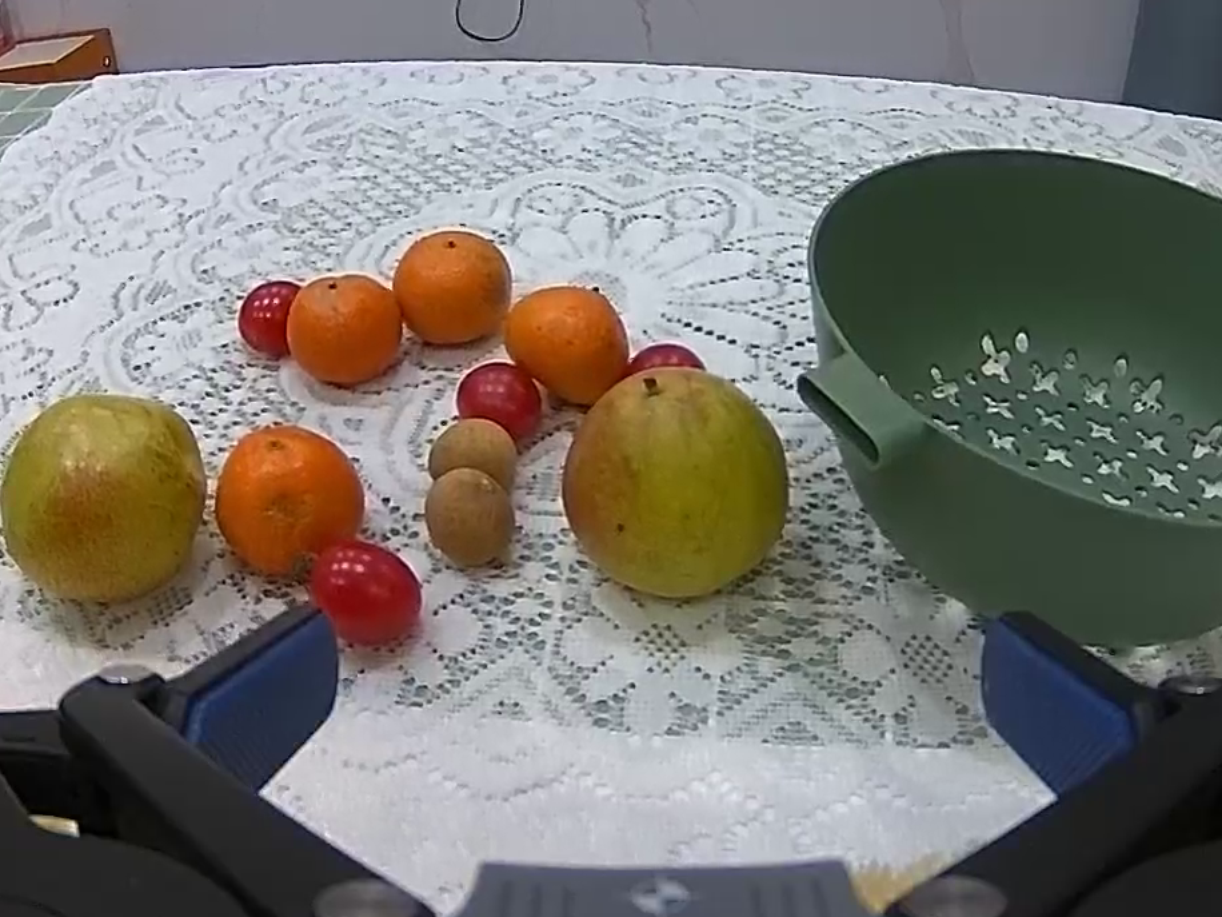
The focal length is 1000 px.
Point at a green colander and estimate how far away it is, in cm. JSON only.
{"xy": [1111, 401], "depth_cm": 36.5}
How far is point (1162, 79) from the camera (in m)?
1.53
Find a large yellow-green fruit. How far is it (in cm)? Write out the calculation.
Pixel: (674, 485)
Edges: (594, 404), (756, 565)
Size in pixels = √((756 - 594)² + (565 - 404)²) = 228 px
True size ≈ 6.2 cm
Distance from the camera = focal length × true size / size in pixels = 1000 × 6.2 / 228 = 27.2 cm
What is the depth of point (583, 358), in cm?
34.2
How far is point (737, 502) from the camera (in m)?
0.26
